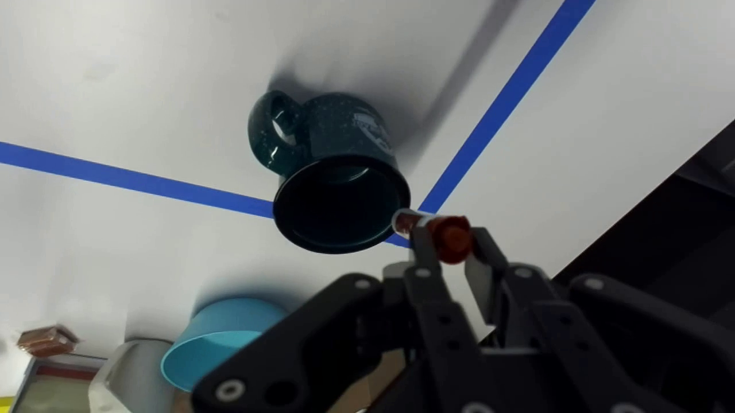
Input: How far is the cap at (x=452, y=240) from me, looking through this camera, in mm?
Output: around 160 mm
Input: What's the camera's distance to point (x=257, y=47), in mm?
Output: around 316 mm
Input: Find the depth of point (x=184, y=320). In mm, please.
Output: around 554 mm
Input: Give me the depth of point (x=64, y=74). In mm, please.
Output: around 311 mm
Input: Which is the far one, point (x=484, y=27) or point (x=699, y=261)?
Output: point (x=699, y=261)
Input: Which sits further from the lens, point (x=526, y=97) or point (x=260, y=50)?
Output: point (x=526, y=97)
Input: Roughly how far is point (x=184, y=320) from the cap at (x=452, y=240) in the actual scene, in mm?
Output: around 501 mm
